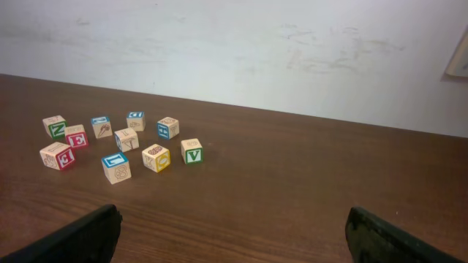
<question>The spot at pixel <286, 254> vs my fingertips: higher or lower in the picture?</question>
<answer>The spot at pixel <286, 254> is lower in the picture.</answer>
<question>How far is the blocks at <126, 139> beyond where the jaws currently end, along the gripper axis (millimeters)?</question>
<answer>About 297 millimeters, forward only.</answer>
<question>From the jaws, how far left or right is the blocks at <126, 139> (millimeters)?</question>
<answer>Probably 187 millimeters left.</answer>
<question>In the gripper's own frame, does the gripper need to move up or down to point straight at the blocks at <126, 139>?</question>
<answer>It's down.</answer>
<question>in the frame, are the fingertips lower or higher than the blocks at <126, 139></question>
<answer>In the frame, the fingertips appear lower than the blocks at <126, 139>.</answer>
